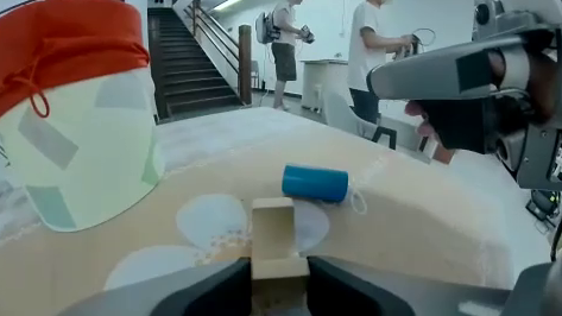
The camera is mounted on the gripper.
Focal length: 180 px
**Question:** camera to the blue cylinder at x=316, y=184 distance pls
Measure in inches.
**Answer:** Looks like 6.4 inches.

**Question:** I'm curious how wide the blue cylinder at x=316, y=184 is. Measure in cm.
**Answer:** The blue cylinder at x=316, y=184: about 3.2 centimeters.

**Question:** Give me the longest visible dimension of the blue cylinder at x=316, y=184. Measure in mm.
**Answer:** 63 millimeters, roughly.

